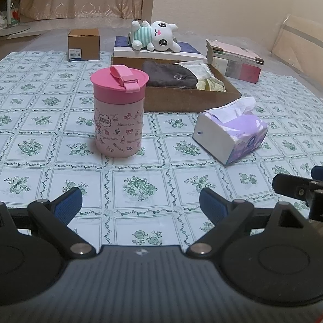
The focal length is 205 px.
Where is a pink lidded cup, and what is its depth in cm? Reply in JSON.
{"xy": [119, 115], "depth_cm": 30.2}
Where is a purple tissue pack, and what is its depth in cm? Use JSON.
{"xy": [231, 131], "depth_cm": 32.5}
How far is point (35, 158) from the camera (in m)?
0.32
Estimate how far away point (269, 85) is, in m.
0.75
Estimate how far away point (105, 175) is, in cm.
31.8
